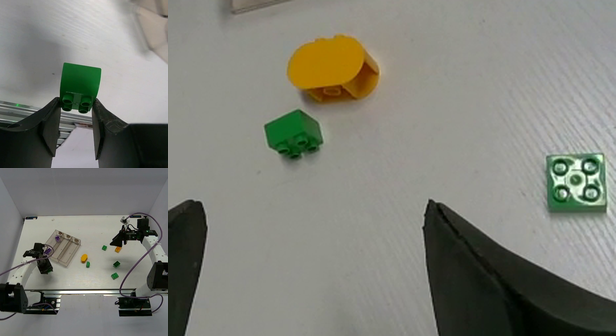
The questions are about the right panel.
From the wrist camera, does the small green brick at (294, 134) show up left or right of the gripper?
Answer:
left
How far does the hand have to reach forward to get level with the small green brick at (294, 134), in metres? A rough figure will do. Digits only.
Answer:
0.17
